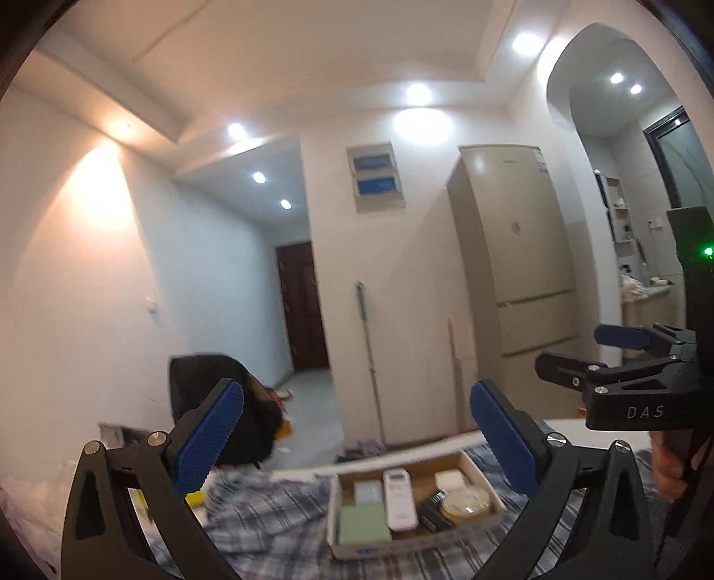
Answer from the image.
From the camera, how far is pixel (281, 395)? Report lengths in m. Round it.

3.2

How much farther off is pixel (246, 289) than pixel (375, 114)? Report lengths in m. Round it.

1.6

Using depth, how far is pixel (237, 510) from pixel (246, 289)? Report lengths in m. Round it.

3.3

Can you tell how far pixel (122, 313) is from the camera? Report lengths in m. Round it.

1.3

